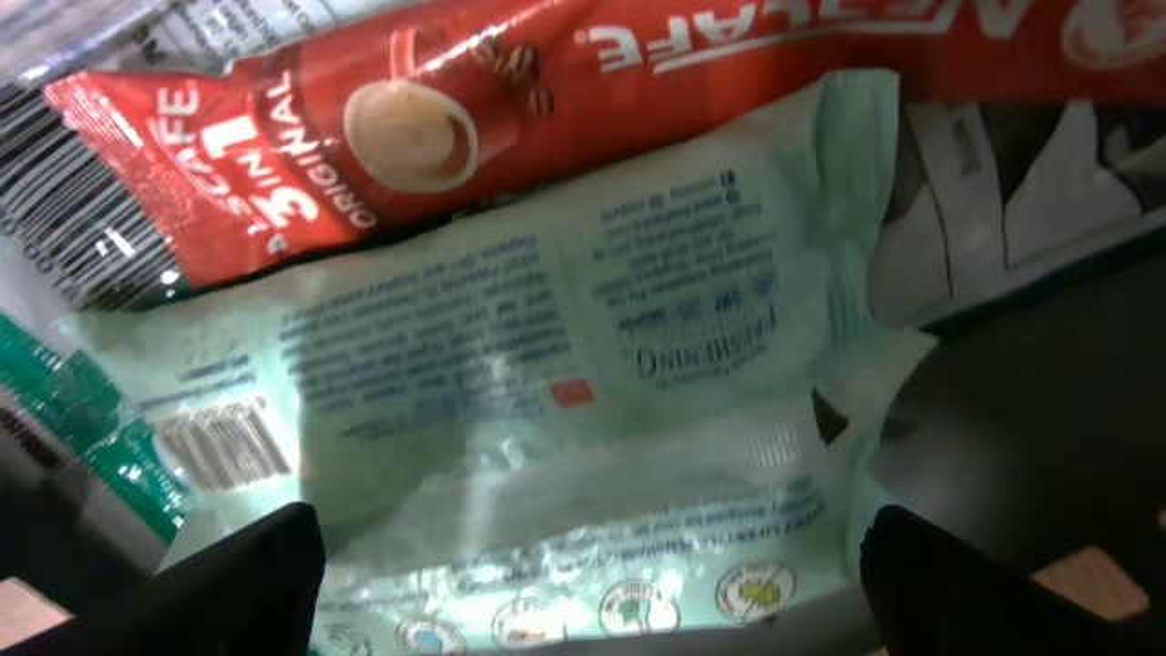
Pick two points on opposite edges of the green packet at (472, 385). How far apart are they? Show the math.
Actual span ≈ 11.3 cm
Opposite edges: (182, 479), (865, 259)
Span in pixels = √((865 - 182)² + (479 - 259)²) = 718 px
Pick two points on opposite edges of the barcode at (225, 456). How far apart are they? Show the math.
Actual span ≈ 1.4 cm
Opposite edges: (212, 408), (234, 488)
Span in pixels = √((234 - 212)² + (488 - 408)²) = 83 px
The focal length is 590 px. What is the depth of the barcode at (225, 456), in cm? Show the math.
Depth = focal length × actual span / span in pixels = 590 × 1.4 / 83 = 10.0 cm
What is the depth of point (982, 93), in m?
0.08
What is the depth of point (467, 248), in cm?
8.1
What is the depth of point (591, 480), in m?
0.09
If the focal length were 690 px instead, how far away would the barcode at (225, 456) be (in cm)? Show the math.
Depth = focal length × actual span / span in pixels = 690 × 1.4 / 83 = 11.6 cm
